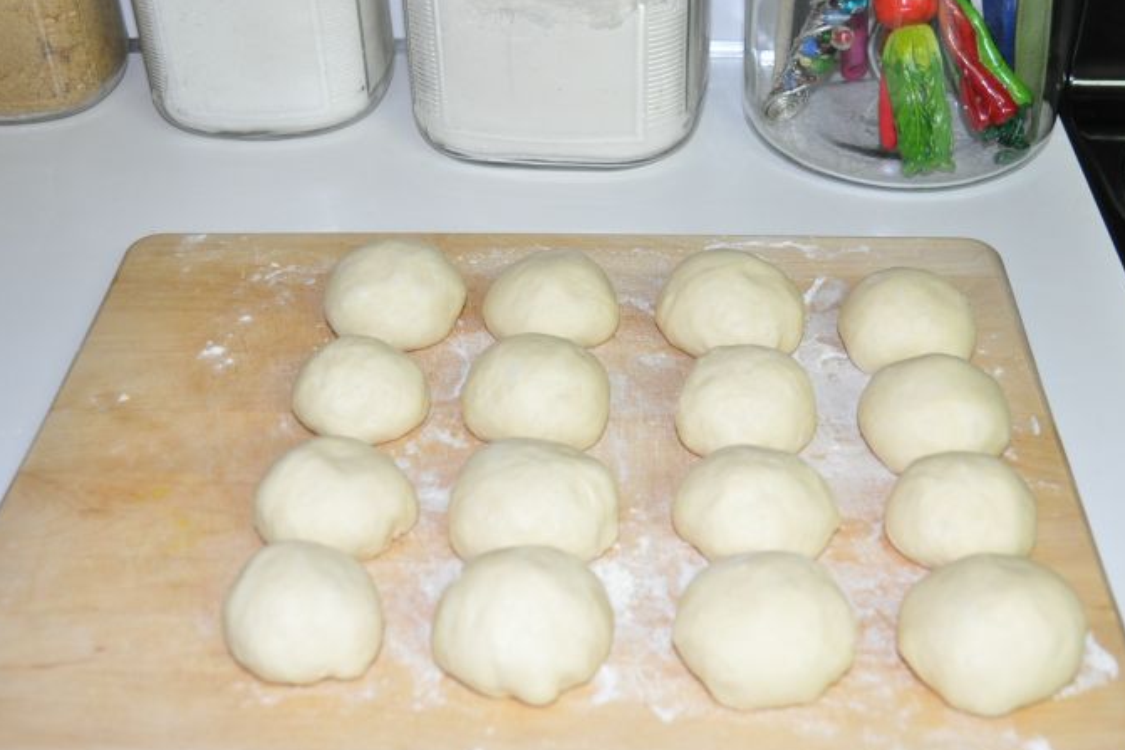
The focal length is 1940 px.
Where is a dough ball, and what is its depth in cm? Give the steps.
Position in the image: (765, 630)
Opposite edges: (674, 623), (855, 636)
Apparent span = √((855 − 674)² + (636 − 623)²) = 181 px
Actual span ≈ 7.0 cm
Depth = focal length × actual span ÷ apparent span = 1940 × 7.0 ÷ 181 = 75.0 cm
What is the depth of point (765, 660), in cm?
73.4
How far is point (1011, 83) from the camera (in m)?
0.98
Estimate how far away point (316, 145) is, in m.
1.07
